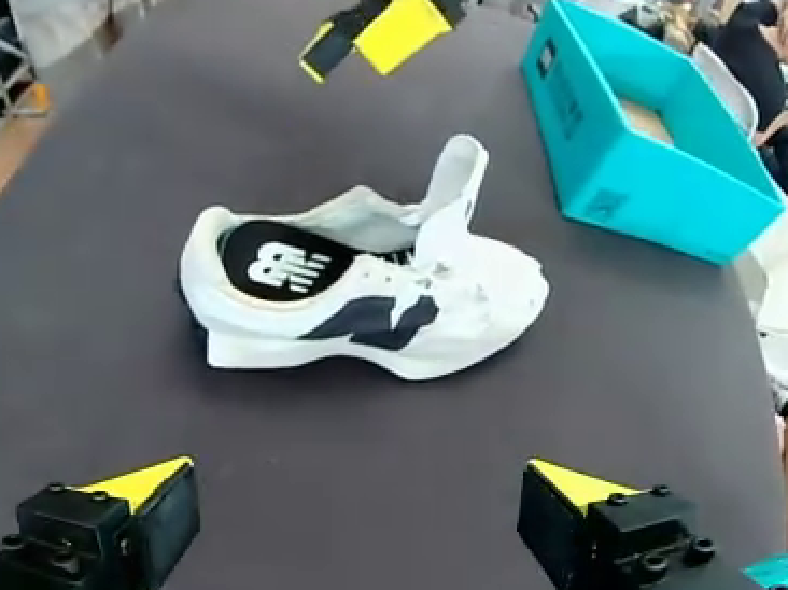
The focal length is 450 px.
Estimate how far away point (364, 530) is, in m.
0.294
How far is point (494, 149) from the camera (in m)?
0.518
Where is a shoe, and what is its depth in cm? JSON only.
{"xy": [362, 281], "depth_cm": 27.2}
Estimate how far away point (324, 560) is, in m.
0.280
